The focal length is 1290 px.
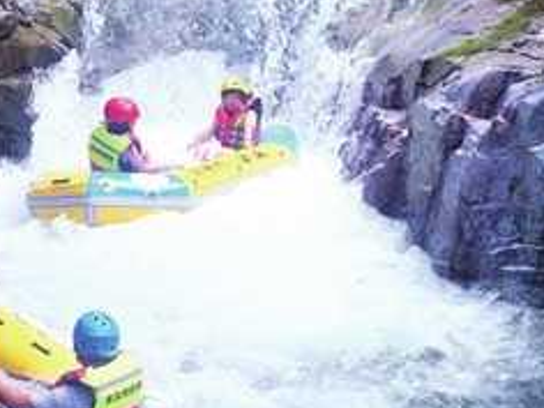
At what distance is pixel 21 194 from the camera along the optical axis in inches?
430

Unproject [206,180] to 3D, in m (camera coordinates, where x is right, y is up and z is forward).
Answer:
(-0.53, 0.19, 10.43)

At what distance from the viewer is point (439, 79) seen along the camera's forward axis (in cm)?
994

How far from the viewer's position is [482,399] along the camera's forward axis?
761 centimetres

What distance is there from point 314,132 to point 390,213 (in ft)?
6.09

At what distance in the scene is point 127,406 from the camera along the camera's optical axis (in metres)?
6.29

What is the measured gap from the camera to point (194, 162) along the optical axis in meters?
10.7

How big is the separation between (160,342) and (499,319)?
7.38 feet

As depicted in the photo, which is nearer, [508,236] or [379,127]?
[508,236]

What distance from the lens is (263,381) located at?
7.75 m

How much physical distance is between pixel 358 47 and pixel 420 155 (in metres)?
2.58

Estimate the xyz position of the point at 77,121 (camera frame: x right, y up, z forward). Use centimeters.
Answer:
(-182, 77, 1195)

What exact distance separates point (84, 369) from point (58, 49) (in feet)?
20.0

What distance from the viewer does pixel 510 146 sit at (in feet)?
28.8

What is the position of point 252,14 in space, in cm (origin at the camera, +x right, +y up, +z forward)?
(-20, 192, 1303)

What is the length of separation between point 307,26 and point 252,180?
2.67 m

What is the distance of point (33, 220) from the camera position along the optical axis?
1031 centimetres

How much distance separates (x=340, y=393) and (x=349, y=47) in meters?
5.20

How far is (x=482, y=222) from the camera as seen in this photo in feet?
29.4
